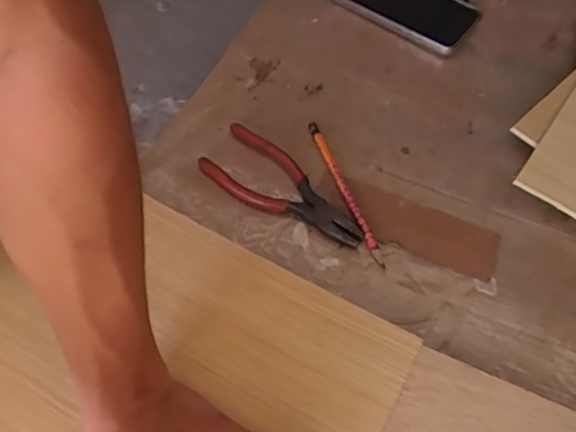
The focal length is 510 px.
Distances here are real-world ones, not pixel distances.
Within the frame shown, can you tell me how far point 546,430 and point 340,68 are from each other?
37.5 centimetres

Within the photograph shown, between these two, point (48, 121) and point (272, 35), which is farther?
point (272, 35)

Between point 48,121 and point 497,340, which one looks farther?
point 497,340

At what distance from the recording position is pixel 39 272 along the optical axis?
0.245 m

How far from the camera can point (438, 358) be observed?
0.376 metres

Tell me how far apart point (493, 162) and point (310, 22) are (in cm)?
25.3

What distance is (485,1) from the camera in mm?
604

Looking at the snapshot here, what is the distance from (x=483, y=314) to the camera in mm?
397

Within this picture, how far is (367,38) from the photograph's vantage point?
1.877 ft

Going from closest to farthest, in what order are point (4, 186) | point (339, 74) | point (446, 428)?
point (4, 186) → point (446, 428) → point (339, 74)

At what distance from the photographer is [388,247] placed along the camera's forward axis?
1.400 ft

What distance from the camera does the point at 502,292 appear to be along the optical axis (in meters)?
0.409

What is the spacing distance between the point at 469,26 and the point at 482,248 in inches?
11.28

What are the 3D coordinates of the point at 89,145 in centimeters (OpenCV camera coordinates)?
(-8.2, -2.9, 21.1)

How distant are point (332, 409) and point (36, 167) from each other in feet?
0.822

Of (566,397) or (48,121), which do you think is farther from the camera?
(566,397)

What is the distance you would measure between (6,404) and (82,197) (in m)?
0.215

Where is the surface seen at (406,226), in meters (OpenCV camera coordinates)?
(0.101, 0.009, 0.439)

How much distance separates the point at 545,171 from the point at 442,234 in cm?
10.6

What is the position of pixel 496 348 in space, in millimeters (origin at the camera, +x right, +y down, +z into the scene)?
(155, 99, 383)

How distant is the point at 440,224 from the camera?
0.436 m

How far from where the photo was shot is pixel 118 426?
30.5 cm

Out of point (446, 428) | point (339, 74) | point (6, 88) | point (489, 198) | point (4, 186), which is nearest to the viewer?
point (6, 88)
